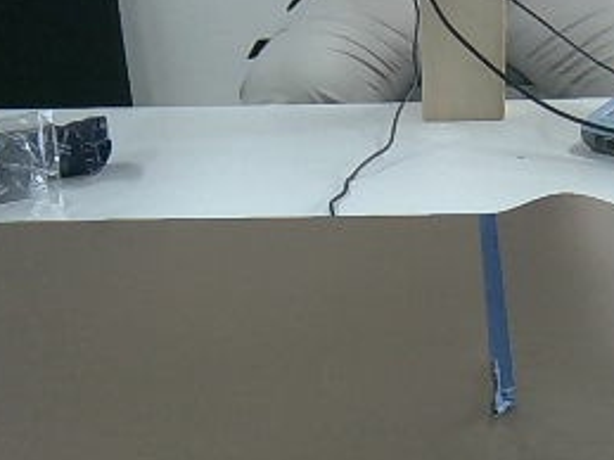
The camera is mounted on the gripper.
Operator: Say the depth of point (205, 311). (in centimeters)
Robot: 56.4cm, roughly.
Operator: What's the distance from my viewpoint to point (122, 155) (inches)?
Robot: Maybe 47.9in.
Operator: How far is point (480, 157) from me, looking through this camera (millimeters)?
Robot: Roughly 1133mm.
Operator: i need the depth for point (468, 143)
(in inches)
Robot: Approximately 46.5in.
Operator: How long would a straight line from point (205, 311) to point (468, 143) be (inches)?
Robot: Roughly 26.4in in a straight line.
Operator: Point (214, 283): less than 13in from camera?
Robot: No
